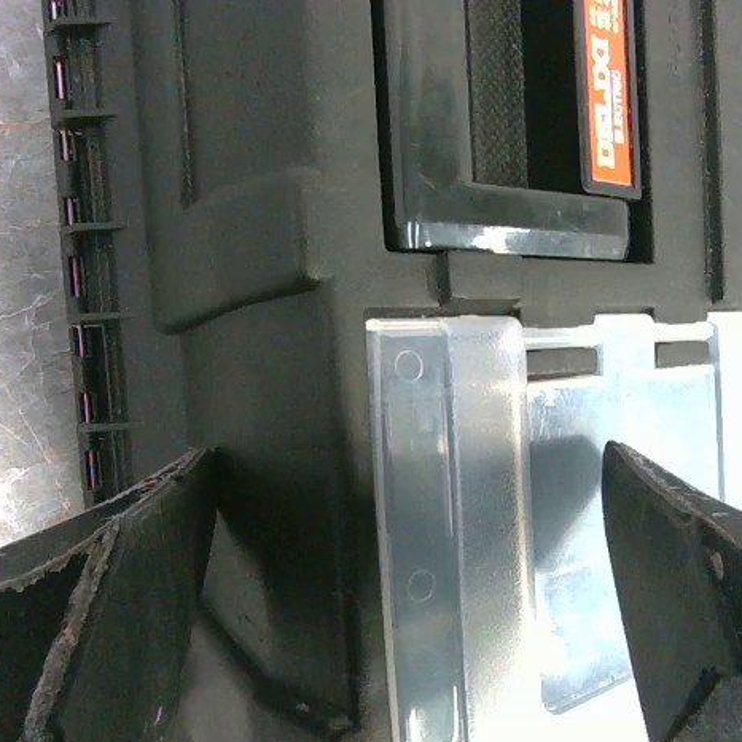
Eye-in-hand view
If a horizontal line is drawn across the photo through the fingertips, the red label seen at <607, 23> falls above it.
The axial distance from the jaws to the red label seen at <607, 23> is 3 in.
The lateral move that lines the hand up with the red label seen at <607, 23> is 2 in right.
